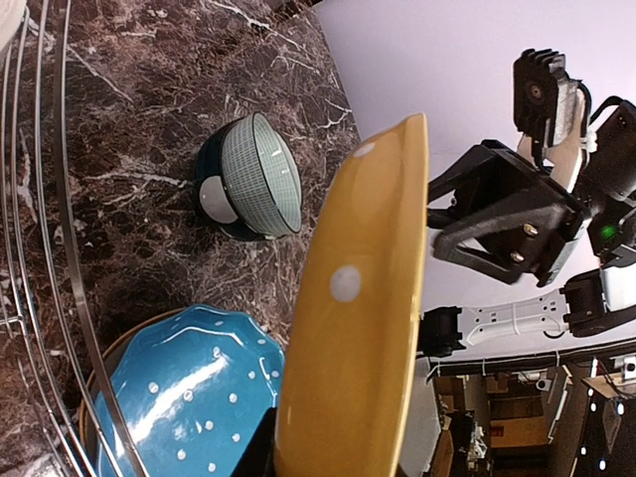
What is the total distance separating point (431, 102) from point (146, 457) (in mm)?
757

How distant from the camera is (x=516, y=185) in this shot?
19.1 cm

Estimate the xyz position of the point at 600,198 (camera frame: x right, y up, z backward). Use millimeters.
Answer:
(232, 33, -202)

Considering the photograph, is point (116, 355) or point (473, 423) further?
point (473, 423)

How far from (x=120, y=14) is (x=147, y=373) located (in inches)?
12.59

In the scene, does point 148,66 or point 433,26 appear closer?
point 148,66

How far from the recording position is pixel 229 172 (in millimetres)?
252

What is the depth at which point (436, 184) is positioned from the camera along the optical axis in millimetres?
195

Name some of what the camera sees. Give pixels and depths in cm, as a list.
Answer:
- yellow dotted plate [358,328]: 5.6 cm

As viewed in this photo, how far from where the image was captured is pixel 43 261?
0.591ft

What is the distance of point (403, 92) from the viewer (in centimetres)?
68.7

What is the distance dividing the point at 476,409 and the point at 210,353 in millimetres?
4759

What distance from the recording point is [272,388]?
0.302 metres

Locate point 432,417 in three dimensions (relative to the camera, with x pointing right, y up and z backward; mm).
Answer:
(352, -509, -842)

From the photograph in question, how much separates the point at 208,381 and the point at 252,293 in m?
0.122

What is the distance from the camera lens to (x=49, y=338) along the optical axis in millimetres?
174

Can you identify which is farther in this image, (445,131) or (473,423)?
(473,423)

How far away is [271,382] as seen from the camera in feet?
0.988
